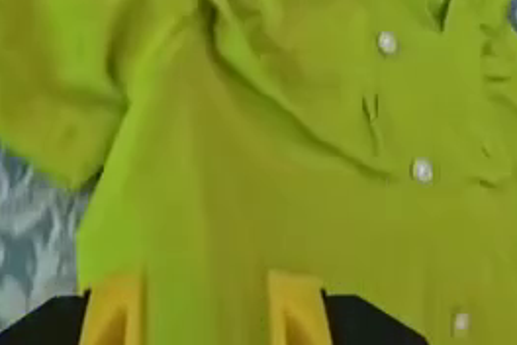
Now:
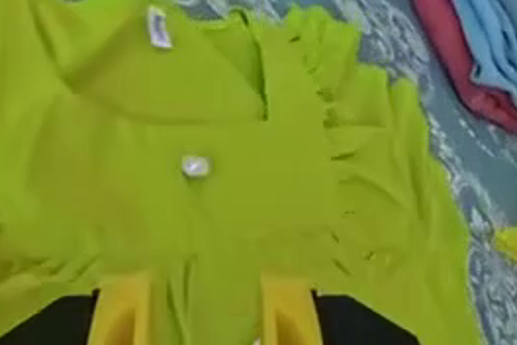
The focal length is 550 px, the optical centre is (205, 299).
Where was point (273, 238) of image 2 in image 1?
[458, 190]
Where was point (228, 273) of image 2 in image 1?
[424, 203]
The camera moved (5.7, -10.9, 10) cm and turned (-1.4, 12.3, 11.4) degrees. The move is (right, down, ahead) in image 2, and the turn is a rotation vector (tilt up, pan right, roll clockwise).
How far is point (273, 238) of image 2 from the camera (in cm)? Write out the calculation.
Same point in image 1: (458, 190)
Lens distortion: too large to triangulate
Depth by eye: about 44.8 cm
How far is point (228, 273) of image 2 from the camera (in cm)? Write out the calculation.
Same point in image 1: (424, 203)
Lens distortion: too large to triangulate
Depth by eye: about 40.7 cm
